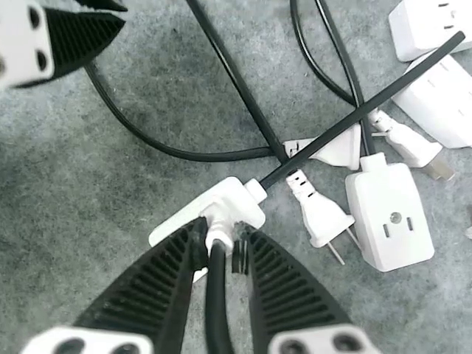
- I need the width of the socket.
- Approximately 3.3 centimetres.
- What is the true length of the socket, not its size in pixels?
- Approximately 5.7 centimetres.
- Of the plugs and the white plug, which one is farther from the camera?
- The plugs.
